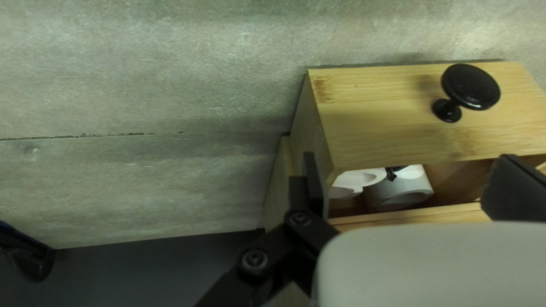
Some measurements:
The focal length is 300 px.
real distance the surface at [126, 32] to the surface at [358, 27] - 127 mm
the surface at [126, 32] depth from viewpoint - 159 mm
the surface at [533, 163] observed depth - 205 mm
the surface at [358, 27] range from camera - 177 mm
